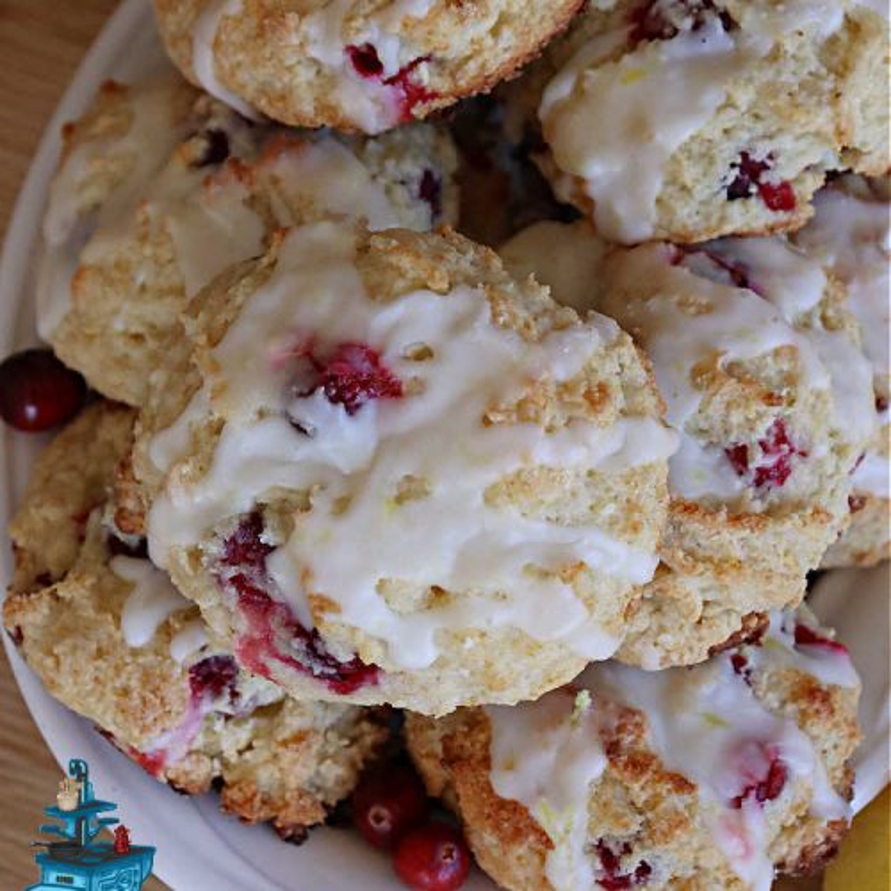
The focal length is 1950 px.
What's the distance to the whole fresh cranberry at column 389, row 804 from the camera position in mm? Use a full sentence.
=> The camera is separated from the whole fresh cranberry at column 389, row 804 by 389 mm.
How much distance separates the camera from the cranberry biscuit at column 401, row 471 in mm? Use a full sentence.
=> The cranberry biscuit at column 401, row 471 appears at a camera distance of 310 mm.
Along the viewing direction, how far away is the point at column 836, row 4 in mm? Use a full sentence.
=> The point at column 836, row 4 is at a depth of 344 mm.
Report the depth value at the point at column 179, row 204. In mm, please. Use a full sentence.
=> The distance between the camera and the point at column 179, row 204 comes out to 370 mm.
Could you check if the point at column 98, row 182 is closer to the camera than 200 mm? True or false?
=> false
How far is the whole fresh cranberry at column 389, row 804 to the cranberry biscuit at column 401, row 471 in mm? Use a full sentence.
=> The Euclidean distance from the whole fresh cranberry at column 389, row 804 to the cranberry biscuit at column 401, row 471 measures 104 mm.
I'd like the distance from the camera to the point at column 410, row 471. In mm, please. Use a full sentence.
=> The point at column 410, row 471 lies at roughly 310 mm from the camera.
